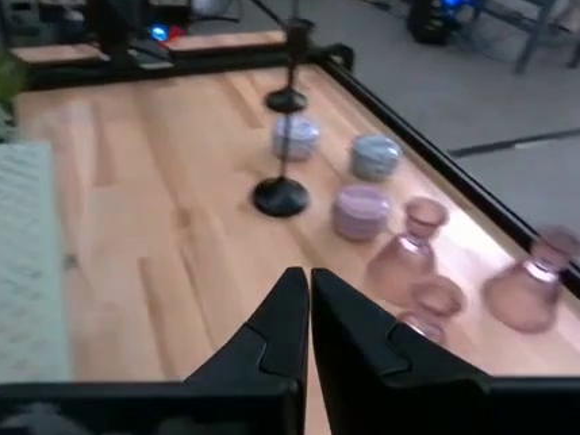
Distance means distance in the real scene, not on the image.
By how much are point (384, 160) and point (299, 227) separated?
14.7cm

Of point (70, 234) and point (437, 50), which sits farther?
point (437, 50)

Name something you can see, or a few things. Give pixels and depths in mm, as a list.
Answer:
- pink holders [408, 251]: 415 mm

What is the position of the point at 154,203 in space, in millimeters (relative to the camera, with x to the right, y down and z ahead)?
(-156, -16, 504)

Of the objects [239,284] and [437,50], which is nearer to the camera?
[239,284]

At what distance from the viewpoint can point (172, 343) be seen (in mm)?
372

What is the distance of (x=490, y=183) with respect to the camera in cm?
208.2

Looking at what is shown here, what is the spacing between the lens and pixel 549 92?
9.496 feet

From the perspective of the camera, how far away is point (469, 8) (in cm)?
351.0

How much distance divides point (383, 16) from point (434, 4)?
2.107 ft

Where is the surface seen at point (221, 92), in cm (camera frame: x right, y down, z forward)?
(-11.4, -20.7, 72.4)

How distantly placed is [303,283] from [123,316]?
1.106 feet

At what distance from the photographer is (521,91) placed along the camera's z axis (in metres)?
2.879

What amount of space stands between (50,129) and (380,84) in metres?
2.462

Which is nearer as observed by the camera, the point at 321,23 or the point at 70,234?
the point at 70,234

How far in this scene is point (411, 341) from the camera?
7.0cm

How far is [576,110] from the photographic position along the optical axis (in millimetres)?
2740

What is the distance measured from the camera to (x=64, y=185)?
0.511m
